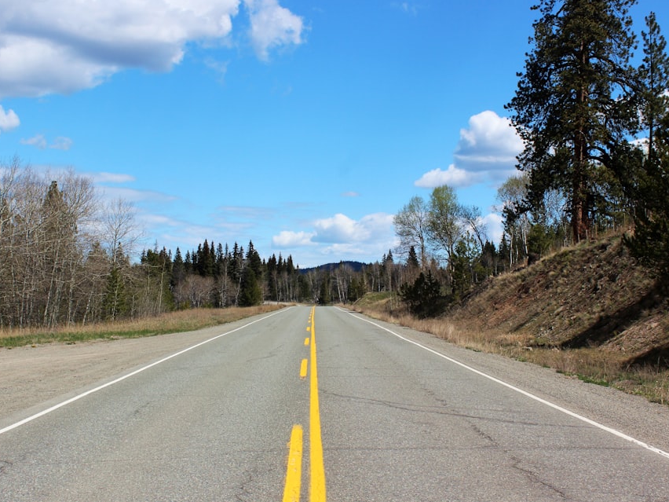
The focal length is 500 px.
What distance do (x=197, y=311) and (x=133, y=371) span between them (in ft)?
161

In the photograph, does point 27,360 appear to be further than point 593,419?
Yes

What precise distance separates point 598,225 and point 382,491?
36040mm

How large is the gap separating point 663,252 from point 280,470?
11328 millimetres

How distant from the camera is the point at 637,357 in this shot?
13458 mm

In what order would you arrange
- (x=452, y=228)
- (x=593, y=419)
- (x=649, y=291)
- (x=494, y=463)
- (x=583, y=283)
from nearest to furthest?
(x=494, y=463) < (x=593, y=419) < (x=649, y=291) < (x=583, y=283) < (x=452, y=228)

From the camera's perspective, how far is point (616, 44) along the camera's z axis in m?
24.6

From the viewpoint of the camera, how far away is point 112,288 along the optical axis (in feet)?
168

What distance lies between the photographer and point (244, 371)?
1098 cm

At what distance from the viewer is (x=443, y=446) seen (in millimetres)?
5557

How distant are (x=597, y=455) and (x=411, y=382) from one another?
467cm

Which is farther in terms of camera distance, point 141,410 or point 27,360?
point 27,360

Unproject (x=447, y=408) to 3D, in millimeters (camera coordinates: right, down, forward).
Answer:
(1680, 2346, 7485)

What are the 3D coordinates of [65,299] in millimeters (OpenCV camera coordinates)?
(-24190, 4387, 44083)

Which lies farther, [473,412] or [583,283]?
[583,283]

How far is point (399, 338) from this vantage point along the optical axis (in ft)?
68.6

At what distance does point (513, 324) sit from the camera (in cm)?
2580

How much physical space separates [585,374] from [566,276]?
14983mm

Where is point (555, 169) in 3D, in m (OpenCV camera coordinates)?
(10.93, -4.04, 25.08)

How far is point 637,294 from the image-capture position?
18.1 m

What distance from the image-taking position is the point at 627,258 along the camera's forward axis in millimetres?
21126

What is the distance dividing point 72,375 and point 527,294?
24.4 m

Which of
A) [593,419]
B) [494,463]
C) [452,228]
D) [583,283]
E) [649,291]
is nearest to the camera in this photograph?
[494,463]
